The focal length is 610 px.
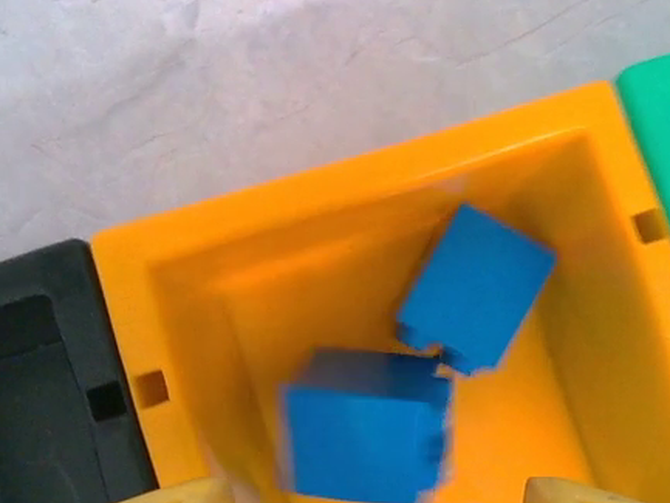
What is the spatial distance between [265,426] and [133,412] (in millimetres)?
76

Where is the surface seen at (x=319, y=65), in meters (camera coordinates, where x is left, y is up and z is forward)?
(0.005, 0.065, 0.216)

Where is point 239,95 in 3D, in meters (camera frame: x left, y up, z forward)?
(0.033, 0.054, 0.215)

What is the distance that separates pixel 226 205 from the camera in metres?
0.13

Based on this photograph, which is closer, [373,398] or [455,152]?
[455,152]

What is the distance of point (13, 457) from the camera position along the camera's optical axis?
0.20 m

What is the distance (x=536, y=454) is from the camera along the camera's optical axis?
196 millimetres

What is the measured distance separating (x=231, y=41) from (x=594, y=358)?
0.16 m

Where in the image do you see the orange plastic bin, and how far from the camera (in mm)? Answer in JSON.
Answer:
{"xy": [647, 373], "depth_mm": 137}

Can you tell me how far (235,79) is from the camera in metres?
0.22

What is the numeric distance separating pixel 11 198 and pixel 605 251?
0.19 meters

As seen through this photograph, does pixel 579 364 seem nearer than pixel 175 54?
Yes

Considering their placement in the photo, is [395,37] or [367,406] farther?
[395,37]

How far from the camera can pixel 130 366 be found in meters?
0.13

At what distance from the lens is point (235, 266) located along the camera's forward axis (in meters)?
0.17

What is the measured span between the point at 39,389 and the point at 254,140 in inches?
4.27

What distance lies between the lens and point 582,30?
216 millimetres

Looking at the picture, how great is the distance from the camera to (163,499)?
81 mm
